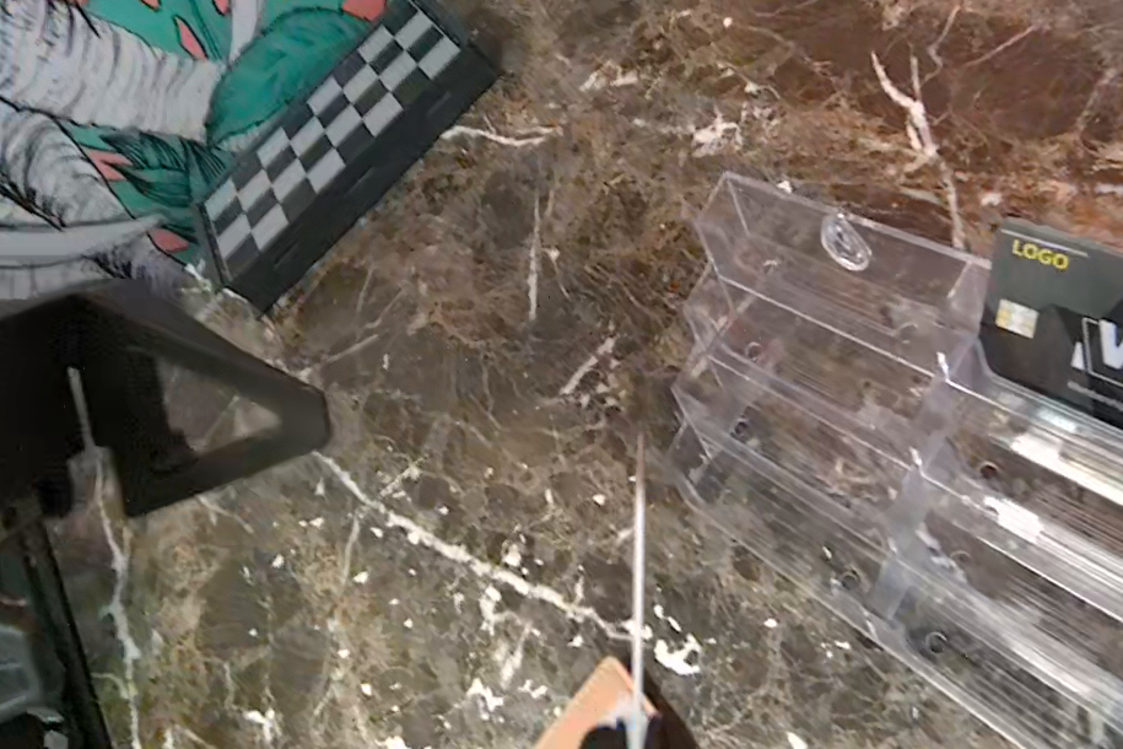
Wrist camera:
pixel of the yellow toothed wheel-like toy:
can't see any yellow toothed wheel-like toy
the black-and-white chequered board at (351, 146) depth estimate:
22.9 in
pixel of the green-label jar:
not found
